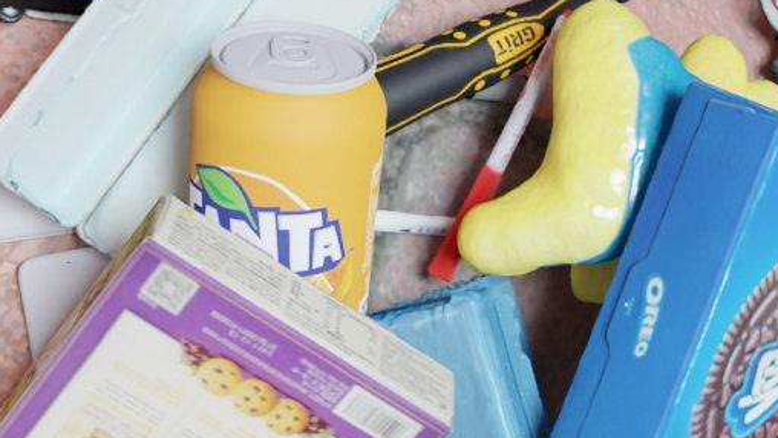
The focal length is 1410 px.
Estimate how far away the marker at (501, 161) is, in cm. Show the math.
Edge pixels: (566, 19), (435, 279)
True size parallel to the image plane: about 13.9 cm
Size in the image = sqrt((566 - 435)^2 + (279 - 19)^2) = 291 px
Depth = focal length * true size / size in the image = 1410 * 13.9 / 291 = 67.4 cm
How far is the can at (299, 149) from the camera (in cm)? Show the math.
Edge pixels: (334, 28), (334, 298)
True size parallel to the image plane: about 11.4 cm
Size in the image = 298 - 28 = 270 px
Depth = focal length * true size / size in the image = 1410 * 11.4 / 270 = 59.5 cm
